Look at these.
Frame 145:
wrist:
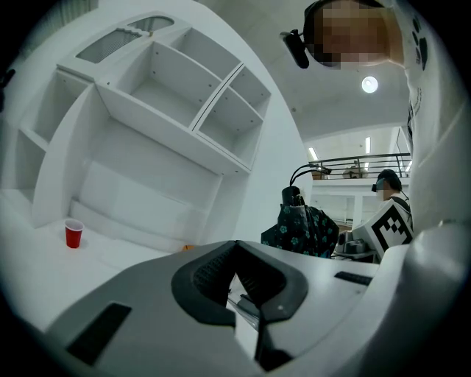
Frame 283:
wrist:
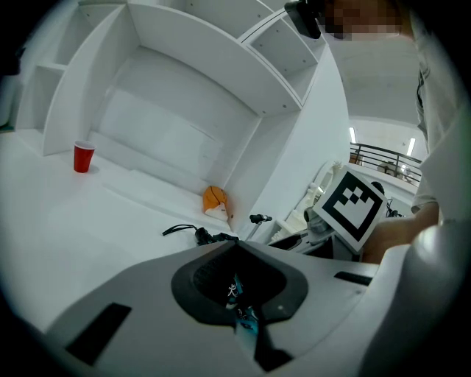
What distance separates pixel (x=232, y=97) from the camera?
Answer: about 0.507 m
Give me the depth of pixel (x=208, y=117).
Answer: about 0.500 m
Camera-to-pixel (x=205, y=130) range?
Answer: about 0.517 m
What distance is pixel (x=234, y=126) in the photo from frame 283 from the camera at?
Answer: about 0.570 m
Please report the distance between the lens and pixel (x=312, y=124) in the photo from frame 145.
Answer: about 4.228 m
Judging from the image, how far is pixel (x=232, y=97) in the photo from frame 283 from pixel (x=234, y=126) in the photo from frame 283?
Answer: about 0.163 m
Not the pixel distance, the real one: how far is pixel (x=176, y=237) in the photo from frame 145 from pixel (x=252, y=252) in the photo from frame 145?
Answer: about 0.673 m
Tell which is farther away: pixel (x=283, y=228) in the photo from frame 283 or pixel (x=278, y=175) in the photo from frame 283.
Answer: pixel (x=283, y=228) in the photo from frame 283
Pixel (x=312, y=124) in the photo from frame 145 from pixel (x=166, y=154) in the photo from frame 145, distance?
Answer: about 6.130 m
